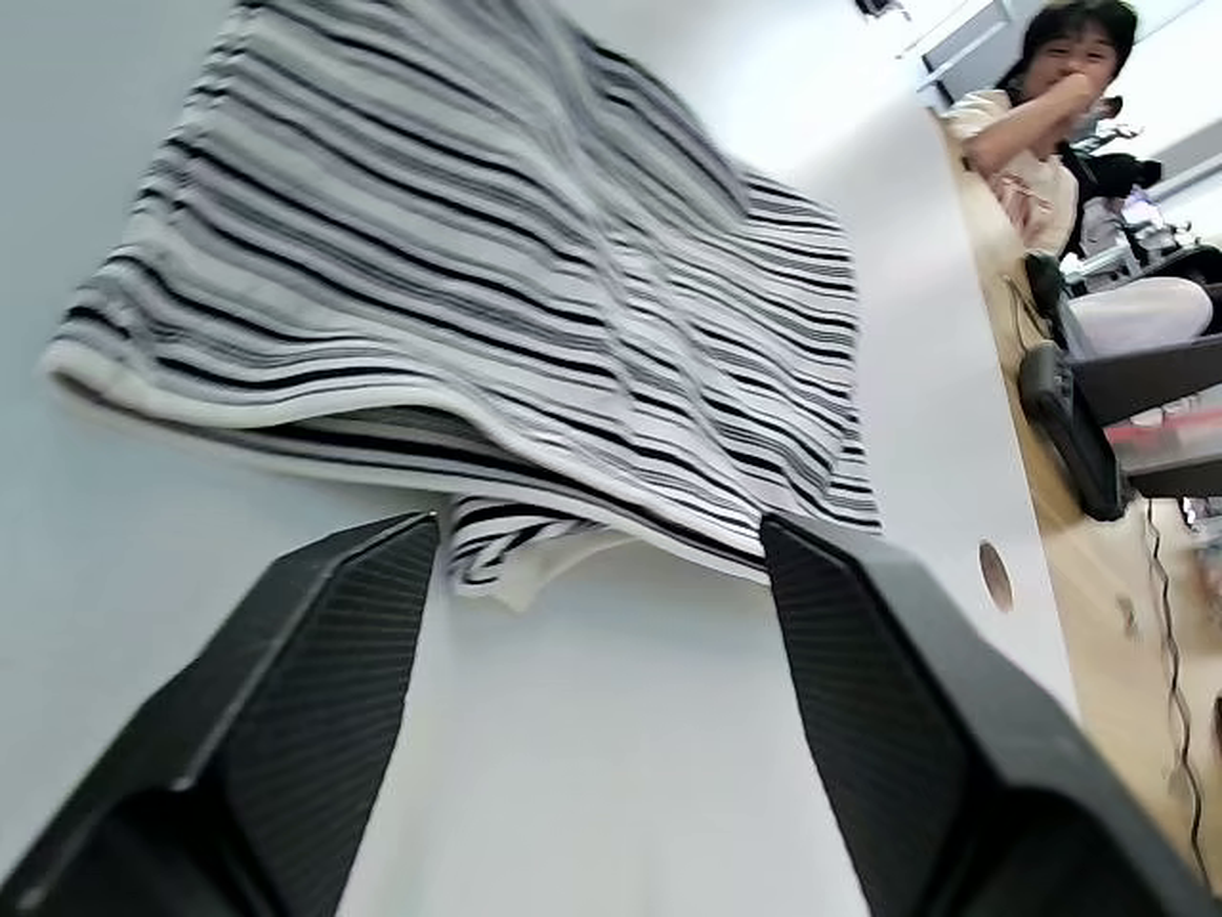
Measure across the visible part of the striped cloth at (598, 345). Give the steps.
Real span ≈ 27.1 cm
Opposite edges: (173, 129), (866, 482)
Apparent span = sqrt((866 - 173)^2 + (482 - 129)^2) = 778 px
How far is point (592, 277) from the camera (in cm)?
18.7
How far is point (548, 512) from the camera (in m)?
0.146
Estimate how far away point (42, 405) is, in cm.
10.5
